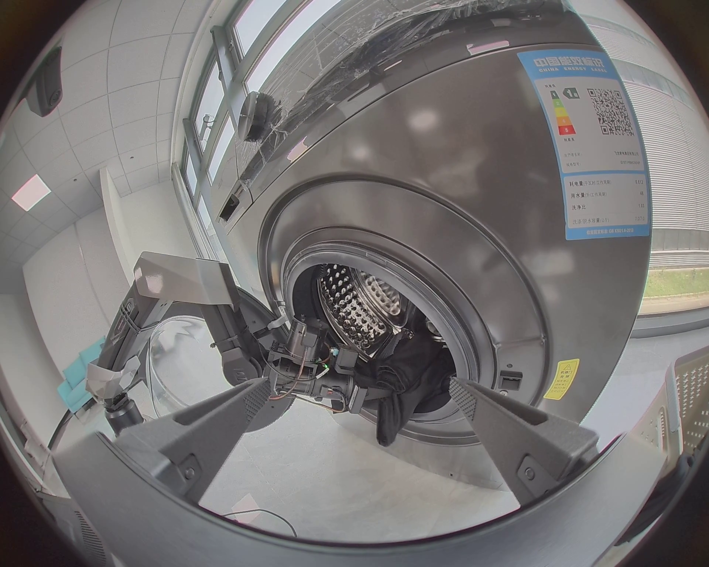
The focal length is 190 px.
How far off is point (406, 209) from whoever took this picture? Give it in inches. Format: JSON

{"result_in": 5.2}

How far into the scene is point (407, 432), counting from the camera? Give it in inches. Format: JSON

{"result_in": 12.2}

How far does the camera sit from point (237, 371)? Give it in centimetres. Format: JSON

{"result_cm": 22.0}

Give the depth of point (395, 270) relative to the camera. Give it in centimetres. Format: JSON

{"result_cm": 16.6}

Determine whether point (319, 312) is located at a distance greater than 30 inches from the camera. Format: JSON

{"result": false}

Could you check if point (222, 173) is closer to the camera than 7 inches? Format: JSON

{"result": false}

